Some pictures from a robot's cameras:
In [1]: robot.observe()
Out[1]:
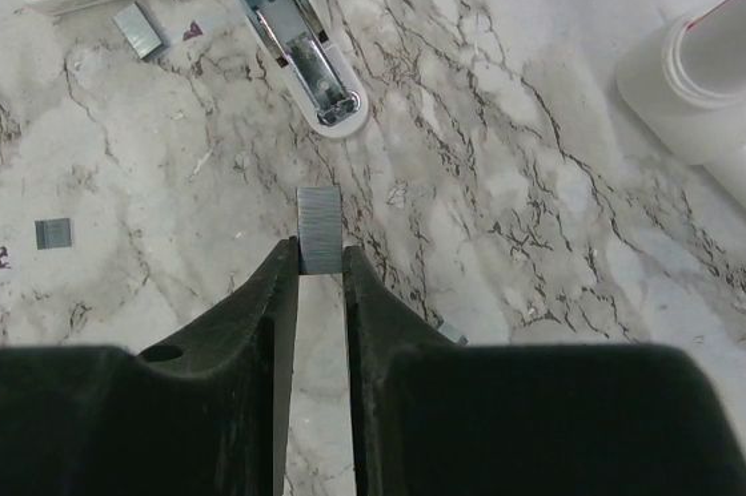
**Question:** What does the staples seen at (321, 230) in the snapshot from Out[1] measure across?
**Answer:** I'd say 1.2 centimetres.

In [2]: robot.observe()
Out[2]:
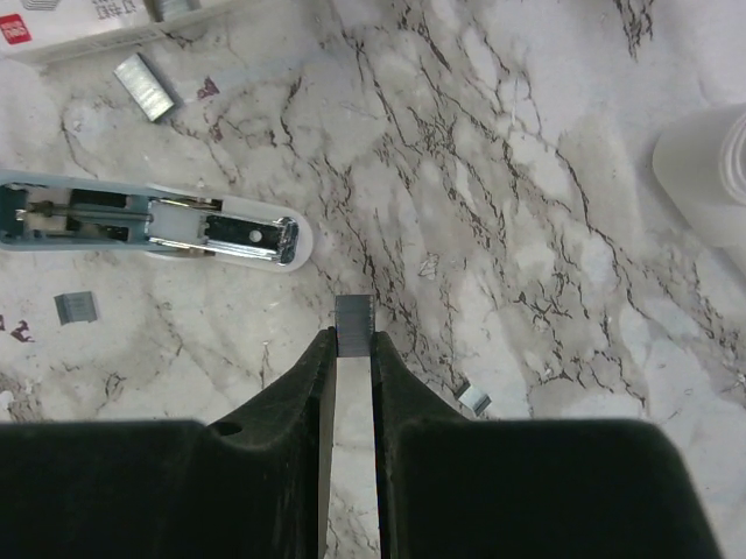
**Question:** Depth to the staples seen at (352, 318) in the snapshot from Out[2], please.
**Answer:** Roughly 14.4 centimetres from the viewpoint.

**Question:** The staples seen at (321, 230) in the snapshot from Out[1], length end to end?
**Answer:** Maybe 2.5 centimetres.

